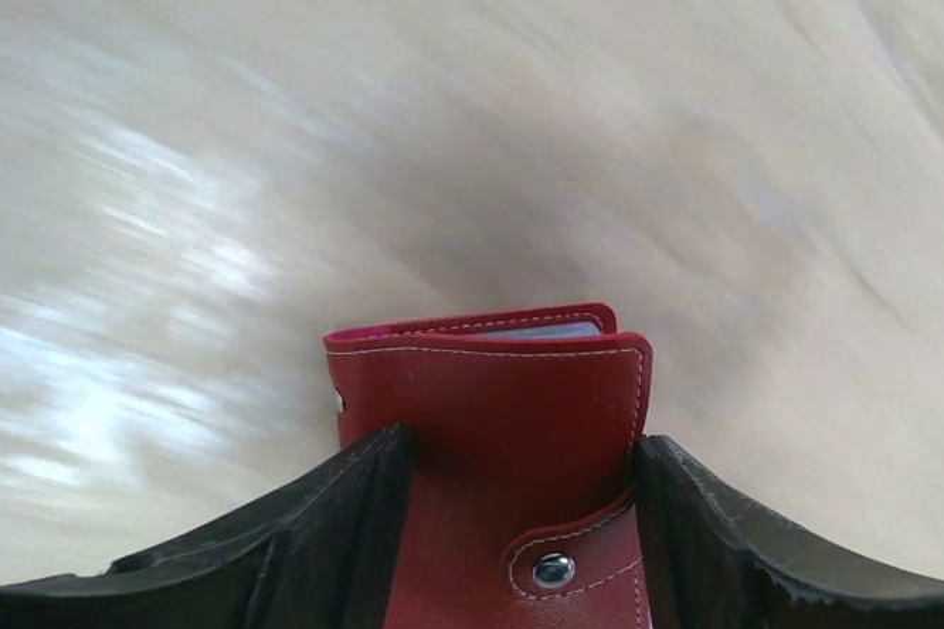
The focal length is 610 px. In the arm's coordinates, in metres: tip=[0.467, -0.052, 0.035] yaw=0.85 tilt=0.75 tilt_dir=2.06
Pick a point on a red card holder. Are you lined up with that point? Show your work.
Red card holder: at (516, 598)
Spot straight below the gripper: (521, 445)
Gap right in the picture ~ -0.005 m
Gap up in the picture ~ -0.032 m
Picture right, in the arm's axes = (cos(yaw), sin(yaw)) = (cos(0.85), sin(0.85)) = (0.660, 0.751)
Picture up, in the arm's axes = (-sin(yaw), cos(yaw)) = (-0.751, 0.660)
Move = gap right * picture right + gap up * picture up = -0.005 * (0.660, 0.751) + (-0.032) * (-0.751, 0.660) = (0.021, -0.025) m
New position = tip + move = (0.467, -0.052) + (0.021, -0.025) = (0.488, -0.077) m
Length of the move = sqrt(0.021**2 + (-0.025)**2) = 0.033 m
Lined up (within 0.02 m)? 0.033 >= 0.02, so no
